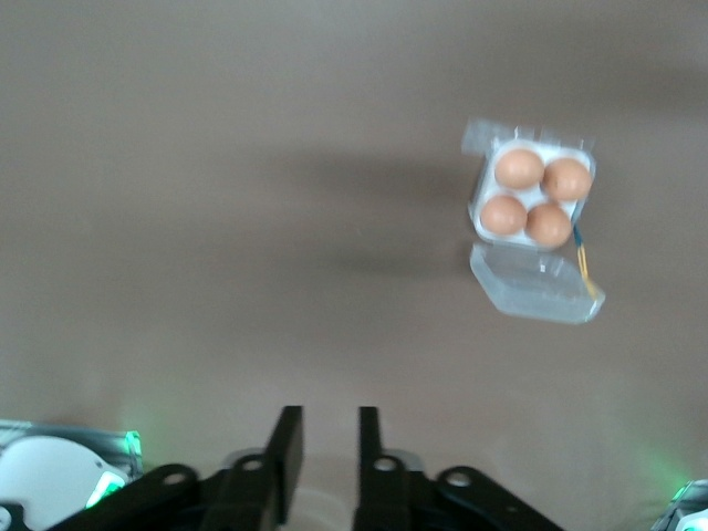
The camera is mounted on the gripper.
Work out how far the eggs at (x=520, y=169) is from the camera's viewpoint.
It's 39.0 cm away.
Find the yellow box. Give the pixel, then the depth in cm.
The camera can't see the yellow box from here.
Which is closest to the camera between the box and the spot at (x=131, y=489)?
I'd say the spot at (x=131, y=489).
